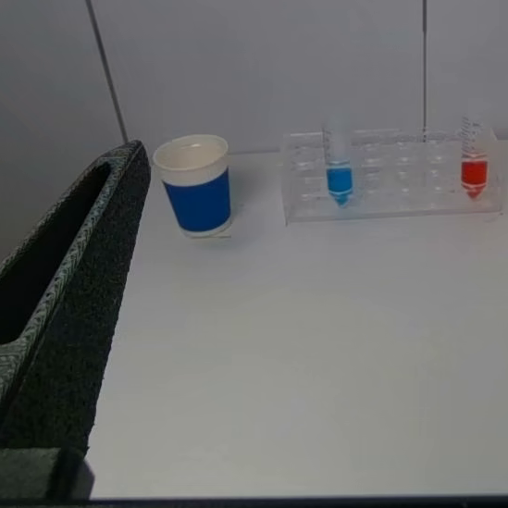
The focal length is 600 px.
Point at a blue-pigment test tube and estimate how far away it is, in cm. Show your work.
Location: (335, 136)
Opposite edges: (333, 116), (342, 206)
Span in pixels = √((342 - 333)² + (206 - 116)²) = 90 px
Actual span ≈ 10.7 cm
Distance = focal length · actual span / span in pixels = 600 · 10.7 / 90 = 71.3 cm
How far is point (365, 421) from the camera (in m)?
0.433
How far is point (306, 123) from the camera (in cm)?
81.3
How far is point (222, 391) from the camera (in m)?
0.465
